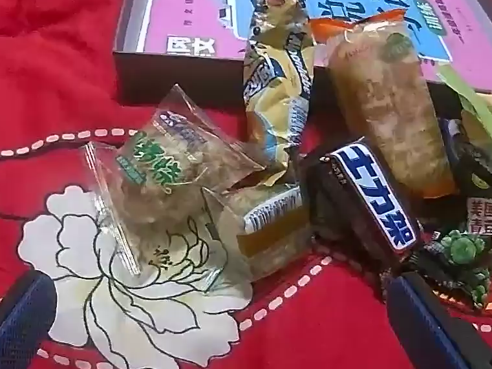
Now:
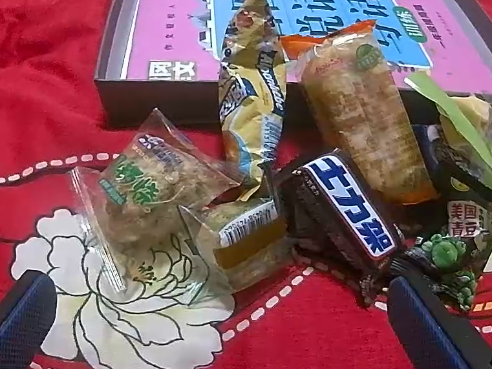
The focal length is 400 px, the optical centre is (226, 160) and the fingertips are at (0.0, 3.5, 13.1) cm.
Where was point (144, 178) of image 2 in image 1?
[165, 157]
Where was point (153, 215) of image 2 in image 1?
[173, 196]
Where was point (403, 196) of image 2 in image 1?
[425, 190]
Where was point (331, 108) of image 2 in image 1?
[359, 96]
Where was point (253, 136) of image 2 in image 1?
[280, 118]
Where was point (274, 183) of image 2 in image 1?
[299, 169]
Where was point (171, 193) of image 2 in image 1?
[194, 174]
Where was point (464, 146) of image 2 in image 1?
[486, 143]
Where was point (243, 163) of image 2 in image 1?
[268, 147]
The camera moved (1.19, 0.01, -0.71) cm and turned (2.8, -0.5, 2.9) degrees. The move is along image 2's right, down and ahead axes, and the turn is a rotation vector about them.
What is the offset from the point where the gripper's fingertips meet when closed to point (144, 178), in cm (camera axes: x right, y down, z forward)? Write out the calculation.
Match in image 1: (165, 157)
Lens distortion: small
With the camera's turn undone = (165, 157) rotated by (-2.8, 0.5, -2.9) degrees = (169, 180)
Disparity in x = 169 - 144 = 25 px
Pixels from centre = 169 - 226 = -57 px
Depth = (focal length * move right - pixels from centre * move ahead) / disparity = (400 * 1.19 - (-57) * (-0.71)) / 25 = (476 - 40.47) / 25 = 435.53 / 25 = 17.4 cm
Right of the camera = (x - centre x) * depth / focal length = (144 - 226) * 17.4 / 400 = -3.6 cm
Down from the camera = (y - centre y) * depth / focal length = (178 - 160) * 17.4 / 400 = 0.8 cm
From the fingertips = (right, down, depth) - fingertips = (-3.6, 0.8, 17.4) - (0.0, 3.5, 13.1) = (-3.6, -2.7, 4.3) cm
Between the fingers? no
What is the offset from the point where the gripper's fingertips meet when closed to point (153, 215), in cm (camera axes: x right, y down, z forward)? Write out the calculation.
Match in image 1: (173, 196)
Lens distortion: small
With the camera's turn undone = (173, 196) rotated by (-2.8, 0.5, -2.9) degrees = (179, 218)
Disparity in x = 179 - 153 = 26 px
Pixels from centre = 179 - 226 = -47 px
Depth = (focal length * move right - pixels from centre * move ahead) / disparity = (400 * 1.19 - (-47) * (-0.71)) / 26 = (476 - 33.37) / 26 = 442.63 / 26 = 17.0 cm
Right of the camera = (x - centre x) * depth / focal length = (153 - 226) * 17.0 / 400 = -3.1 cm
Down from the camera = (y - centre y) * depth / focal length = (215 - 160) * 17.0 / 400 = 2.3 cm
From the fingertips = (right, down, depth) - fingertips = (-3.1, 2.3, 17.0) - (0.0, 3.5, 13.1) = (-3.1, -1.2, 3.9) cm
Between the fingers? no
